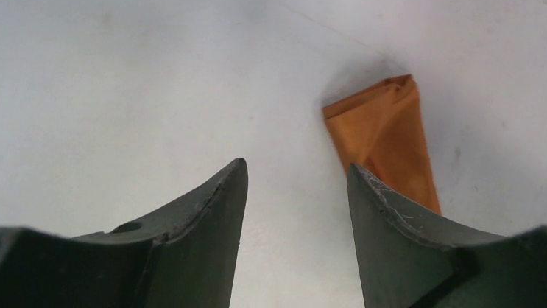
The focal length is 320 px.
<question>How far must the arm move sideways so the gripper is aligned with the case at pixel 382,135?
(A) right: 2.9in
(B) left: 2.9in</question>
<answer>A</answer>
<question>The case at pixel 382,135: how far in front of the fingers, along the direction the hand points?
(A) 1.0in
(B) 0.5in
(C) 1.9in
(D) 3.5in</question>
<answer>D</answer>
